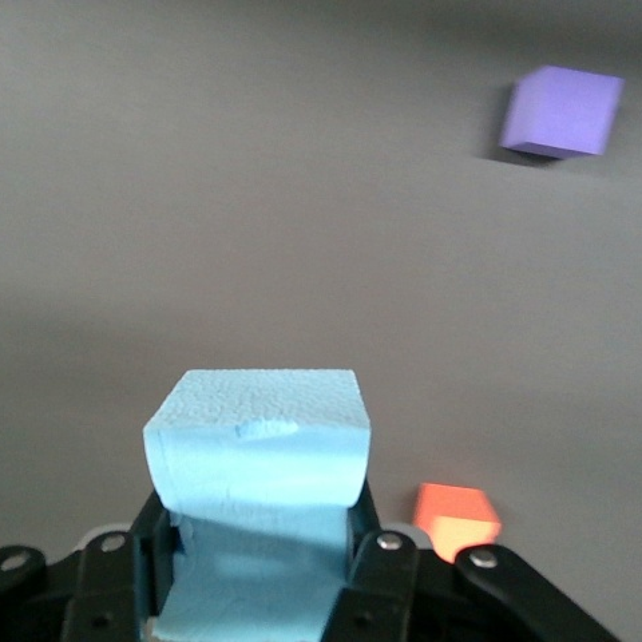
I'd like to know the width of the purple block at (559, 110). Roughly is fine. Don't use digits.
Ninety millimetres.
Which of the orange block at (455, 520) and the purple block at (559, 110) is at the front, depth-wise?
The purple block.
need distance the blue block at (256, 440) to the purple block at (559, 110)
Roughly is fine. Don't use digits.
Four hundred twenty-five millimetres.
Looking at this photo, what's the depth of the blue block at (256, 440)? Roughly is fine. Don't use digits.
One hundred thirty-one millimetres.
